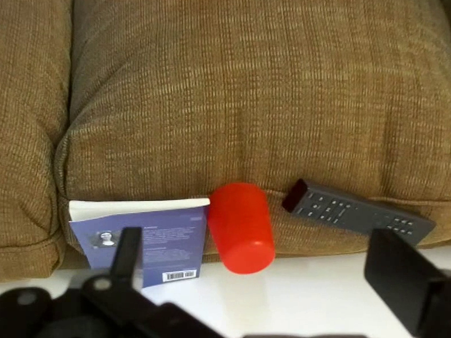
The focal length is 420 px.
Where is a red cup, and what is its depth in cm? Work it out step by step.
Pixel: (238, 218)
Edges: (233, 183), (247, 273)
Size in pixels = √((247 − 233)² + (273 − 183)²) = 91 px
Actual size ≈ 10.3 cm
Distance from the camera = focal length × actual size / size in pixels = 420 × 10.3 / 91 = 47.5 cm
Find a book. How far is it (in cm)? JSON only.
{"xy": [169, 219], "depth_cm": 47.7}
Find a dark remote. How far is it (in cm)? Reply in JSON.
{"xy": [314, 202], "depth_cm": 47.9}
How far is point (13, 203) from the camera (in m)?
0.466
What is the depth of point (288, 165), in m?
0.482
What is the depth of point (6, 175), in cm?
45.9
